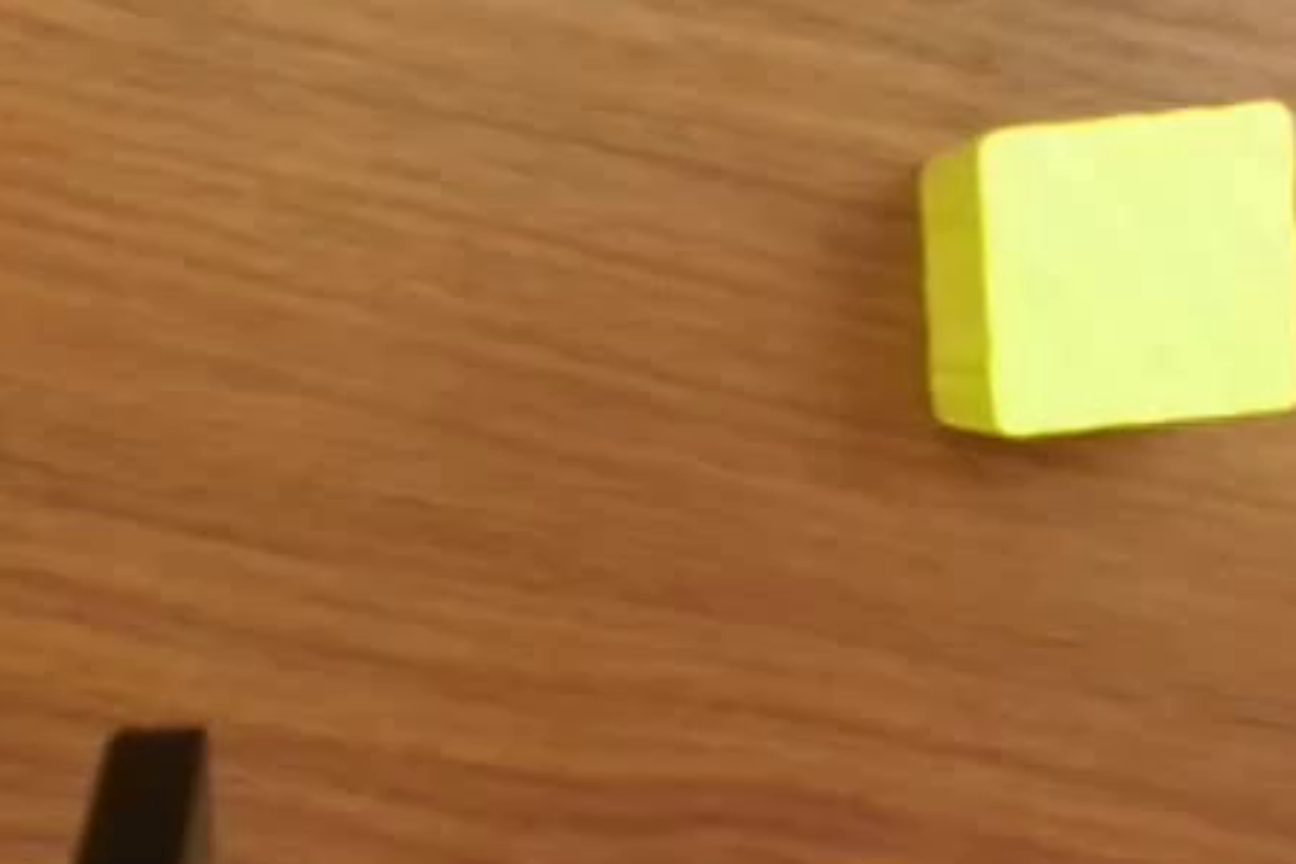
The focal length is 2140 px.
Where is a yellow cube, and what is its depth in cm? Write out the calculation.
Position in the image: (1116, 272)
Endpoints: (1099, 118), (1128, 429)
Size in pixels = √((1128 - 1099)² + (429 - 118)²) = 312 px
Real size ≈ 3.0 cm
Depth = focal length · real size / size in pixels = 2140 · 3.0 / 312 = 20.6 cm
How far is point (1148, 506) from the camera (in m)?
0.244
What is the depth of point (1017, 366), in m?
0.212
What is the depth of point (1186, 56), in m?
0.238
